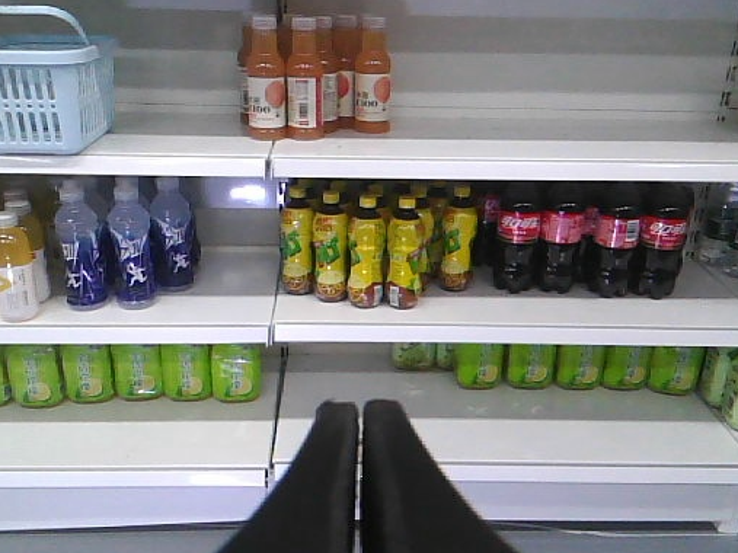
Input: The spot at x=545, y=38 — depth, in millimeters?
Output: About 1421 millimeters
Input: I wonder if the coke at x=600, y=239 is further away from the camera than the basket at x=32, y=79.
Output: Yep
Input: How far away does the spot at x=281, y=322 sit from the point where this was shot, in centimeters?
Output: About 126.6 centimeters
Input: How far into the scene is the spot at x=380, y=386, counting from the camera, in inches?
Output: About 60.9 inches
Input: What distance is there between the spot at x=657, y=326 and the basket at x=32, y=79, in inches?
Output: About 43.3 inches
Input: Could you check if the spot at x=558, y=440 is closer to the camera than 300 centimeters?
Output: Yep
